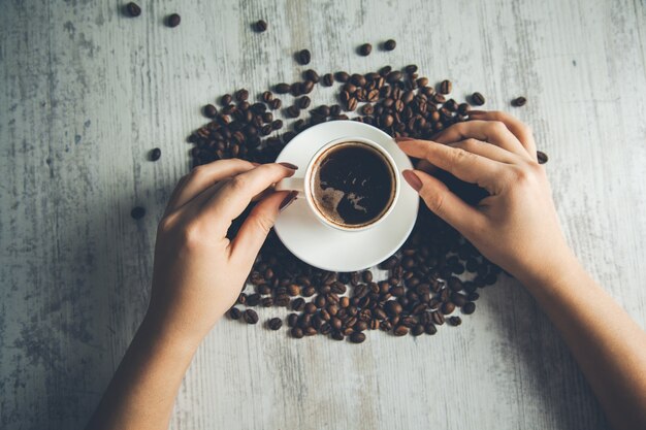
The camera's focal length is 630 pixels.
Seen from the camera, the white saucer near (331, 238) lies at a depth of 54.6 cm.
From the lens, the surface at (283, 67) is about 62.0 cm away.
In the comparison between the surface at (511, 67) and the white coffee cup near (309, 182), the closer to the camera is the white coffee cup near (309, 182).
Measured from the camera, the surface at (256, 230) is 52.3 cm away.
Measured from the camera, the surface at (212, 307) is 52.3 cm away.
